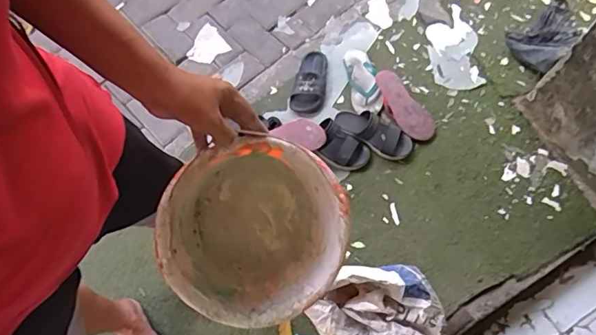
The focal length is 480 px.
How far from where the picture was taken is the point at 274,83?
1.64m

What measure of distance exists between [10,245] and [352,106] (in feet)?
4.04

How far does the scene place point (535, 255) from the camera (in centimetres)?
133.8

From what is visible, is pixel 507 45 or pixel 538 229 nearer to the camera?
pixel 538 229

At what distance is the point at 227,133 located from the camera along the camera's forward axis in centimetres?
54.4

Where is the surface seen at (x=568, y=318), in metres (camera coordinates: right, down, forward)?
(0.781, 0.436, 1.378)

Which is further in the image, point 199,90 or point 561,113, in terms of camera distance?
point 561,113

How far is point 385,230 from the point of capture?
137.8cm

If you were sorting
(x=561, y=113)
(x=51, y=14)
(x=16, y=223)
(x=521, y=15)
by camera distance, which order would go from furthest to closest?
(x=521, y=15) → (x=561, y=113) → (x=51, y=14) → (x=16, y=223)

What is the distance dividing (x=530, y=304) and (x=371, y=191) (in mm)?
567

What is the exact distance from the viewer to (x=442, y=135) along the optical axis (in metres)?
1.49

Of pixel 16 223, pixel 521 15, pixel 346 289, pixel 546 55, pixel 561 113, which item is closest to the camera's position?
pixel 16 223

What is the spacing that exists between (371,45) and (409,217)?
613 millimetres

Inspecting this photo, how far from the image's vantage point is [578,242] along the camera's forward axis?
1360mm

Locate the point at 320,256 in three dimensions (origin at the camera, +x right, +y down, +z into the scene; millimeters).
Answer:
(31, 125, 680)

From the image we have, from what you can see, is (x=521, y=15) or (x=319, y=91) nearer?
(x=319, y=91)

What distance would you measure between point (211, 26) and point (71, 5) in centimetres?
133.5

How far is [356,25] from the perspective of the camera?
1687 millimetres

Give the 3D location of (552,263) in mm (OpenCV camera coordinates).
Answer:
(718, 269, 1342)

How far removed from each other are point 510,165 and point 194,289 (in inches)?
44.69

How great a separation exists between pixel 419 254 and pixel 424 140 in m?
0.35

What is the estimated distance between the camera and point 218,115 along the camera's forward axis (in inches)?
21.06

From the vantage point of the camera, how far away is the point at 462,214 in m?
1.39
